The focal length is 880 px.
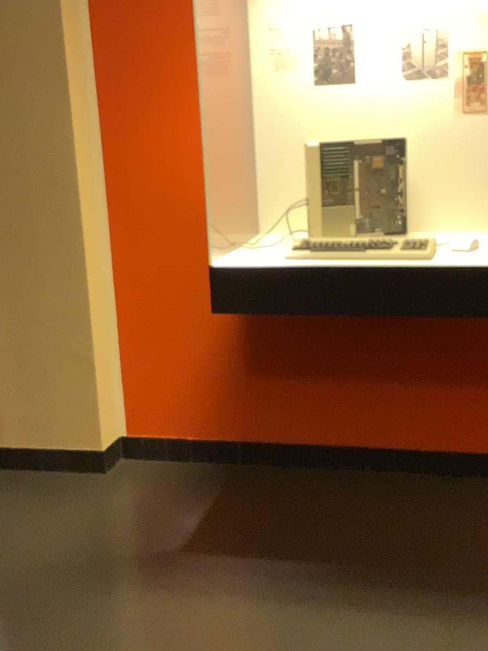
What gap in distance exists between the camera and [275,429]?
3.37 m

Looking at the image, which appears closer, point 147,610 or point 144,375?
point 147,610

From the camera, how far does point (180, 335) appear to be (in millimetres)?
3365

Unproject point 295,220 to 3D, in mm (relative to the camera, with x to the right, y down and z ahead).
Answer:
(180, -365, 3012)

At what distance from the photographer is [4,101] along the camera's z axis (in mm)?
3152

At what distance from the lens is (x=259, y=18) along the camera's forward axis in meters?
2.95

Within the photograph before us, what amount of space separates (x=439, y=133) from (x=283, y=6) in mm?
897

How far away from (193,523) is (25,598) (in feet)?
1.98

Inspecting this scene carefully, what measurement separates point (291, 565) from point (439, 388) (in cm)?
88

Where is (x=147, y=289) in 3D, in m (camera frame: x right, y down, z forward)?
(-0.36, -0.14, 3.34)

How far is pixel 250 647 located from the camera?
2304 mm

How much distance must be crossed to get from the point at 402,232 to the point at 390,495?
102 centimetres

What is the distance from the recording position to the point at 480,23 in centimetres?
224

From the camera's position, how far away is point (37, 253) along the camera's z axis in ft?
10.8

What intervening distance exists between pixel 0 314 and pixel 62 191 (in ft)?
1.83

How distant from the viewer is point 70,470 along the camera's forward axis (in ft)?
11.4

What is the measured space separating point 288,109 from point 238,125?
0.63 ft

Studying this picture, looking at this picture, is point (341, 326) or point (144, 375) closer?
point (341, 326)

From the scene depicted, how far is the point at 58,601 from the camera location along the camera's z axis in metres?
2.56

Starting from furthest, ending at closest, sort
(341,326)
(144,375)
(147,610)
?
(144,375), (341,326), (147,610)

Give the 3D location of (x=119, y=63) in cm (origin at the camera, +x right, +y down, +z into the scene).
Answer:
(-46, -96, 316)

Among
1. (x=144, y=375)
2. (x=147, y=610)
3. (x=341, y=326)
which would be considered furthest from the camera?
(x=144, y=375)
